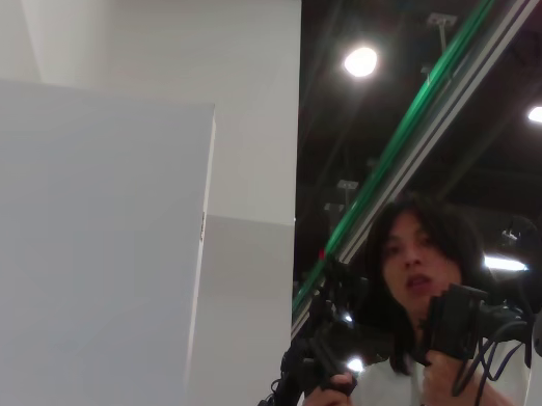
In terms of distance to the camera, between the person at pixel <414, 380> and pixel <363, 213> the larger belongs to pixel <363, 213>.
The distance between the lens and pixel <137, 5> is 2.50 m.
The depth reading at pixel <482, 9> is 3.03 m.
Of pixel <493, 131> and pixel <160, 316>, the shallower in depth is pixel <160, 316>.
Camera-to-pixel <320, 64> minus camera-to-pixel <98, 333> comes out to 3.37 m.
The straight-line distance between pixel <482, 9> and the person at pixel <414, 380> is 2.43 m.
